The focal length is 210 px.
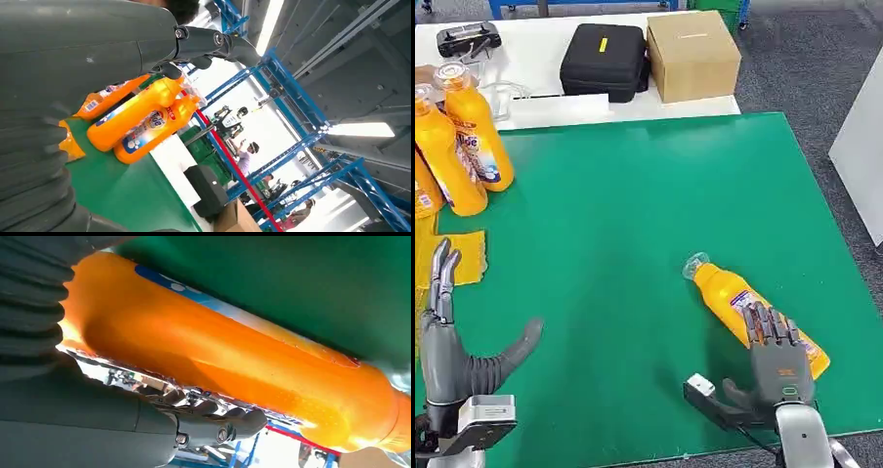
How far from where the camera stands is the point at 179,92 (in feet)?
1.819

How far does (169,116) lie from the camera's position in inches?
21.85
